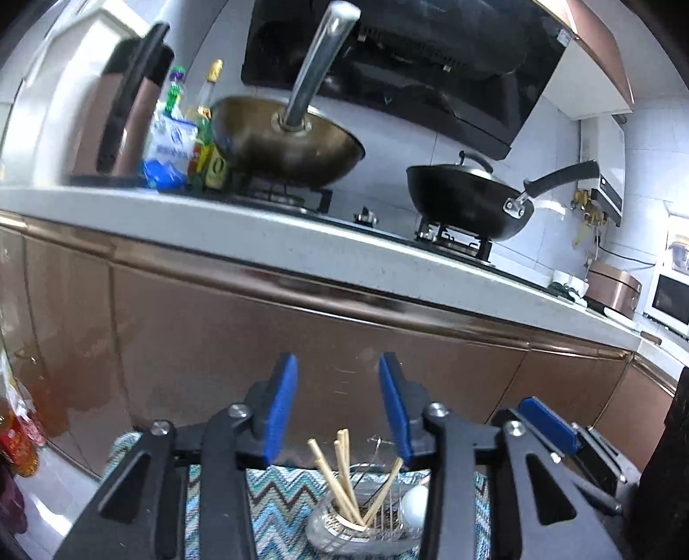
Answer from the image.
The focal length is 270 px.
- what is distance of the surface at (x=254, y=342) to the camera
- 271 mm
- Quick one: the surface at (x=455, y=130) or the surface at (x=216, y=486), which is farther out from the camera?
- the surface at (x=455, y=130)
- How far back from the lens is the surface at (x=270, y=341)?
- 272 mm
- Judging from the image, how far is the surface at (x=349, y=264) from the surface at (x=455, y=130)?
- 756 mm
- Estimate, in the real 3D scene, the distance from the surface at (x=254, y=342) to the surface at (x=216, y=486).
- 231 mm
- How much distance separates the camera from the surface at (x=349, y=264)?
- 251 mm
- which of the surface at (x=235, y=365) and the surface at (x=363, y=97) does the camera see from farther away
- the surface at (x=363, y=97)
